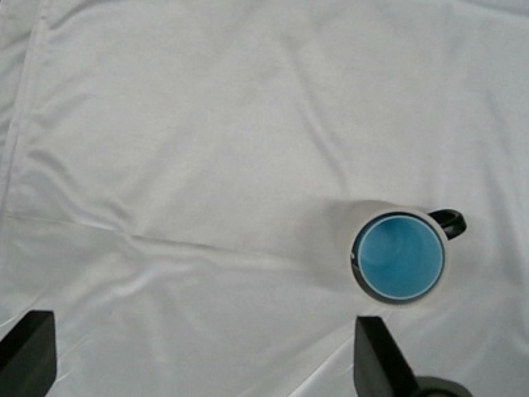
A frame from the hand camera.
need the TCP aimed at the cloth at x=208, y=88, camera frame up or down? up
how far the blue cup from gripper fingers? 34.8 centimetres
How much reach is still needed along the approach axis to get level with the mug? 29.0 centimetres
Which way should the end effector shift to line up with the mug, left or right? right
